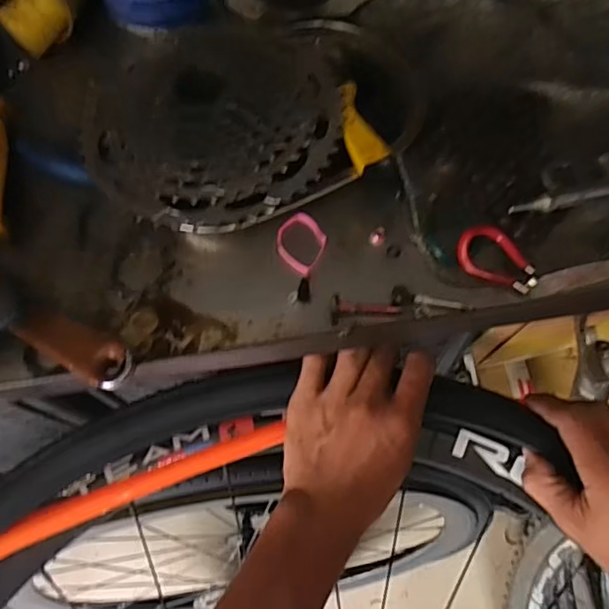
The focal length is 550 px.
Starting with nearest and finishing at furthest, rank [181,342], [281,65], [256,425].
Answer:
[181,342] → [281,65] → [256,425]

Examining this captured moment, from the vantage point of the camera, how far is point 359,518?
35.8 cm

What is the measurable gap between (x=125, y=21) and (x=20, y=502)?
36.9cm

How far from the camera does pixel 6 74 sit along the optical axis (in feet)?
1.449

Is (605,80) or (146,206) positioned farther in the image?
(605,80)

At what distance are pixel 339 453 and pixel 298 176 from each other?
0.181 metres

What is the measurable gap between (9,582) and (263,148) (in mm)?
341

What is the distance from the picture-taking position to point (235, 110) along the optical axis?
35.2 centimetres

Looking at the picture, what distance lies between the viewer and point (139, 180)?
1.167ft

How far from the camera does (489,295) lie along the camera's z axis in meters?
0.353

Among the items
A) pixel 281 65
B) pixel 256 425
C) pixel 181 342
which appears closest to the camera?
pixel 181 342

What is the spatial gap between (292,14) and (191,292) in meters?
0.250

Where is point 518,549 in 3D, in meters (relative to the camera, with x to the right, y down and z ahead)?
(0.365, 0.417, 0.944)

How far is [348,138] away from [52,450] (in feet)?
0.992

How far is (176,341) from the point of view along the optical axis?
1.134 feet

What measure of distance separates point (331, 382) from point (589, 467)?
6.90 inches

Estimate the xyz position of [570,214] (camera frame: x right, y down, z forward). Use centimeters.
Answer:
(17.6, -5.9, 36.6)

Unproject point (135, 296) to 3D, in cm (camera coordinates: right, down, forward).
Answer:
(-10.9, -0.5, 35.8)

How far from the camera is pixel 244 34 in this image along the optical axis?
400 millimetres

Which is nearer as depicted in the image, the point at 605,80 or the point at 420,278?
the point at 420,278

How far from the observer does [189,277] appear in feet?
1.196

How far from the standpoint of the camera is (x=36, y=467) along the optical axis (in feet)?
1.284

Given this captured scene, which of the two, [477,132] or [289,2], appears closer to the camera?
[477,132]
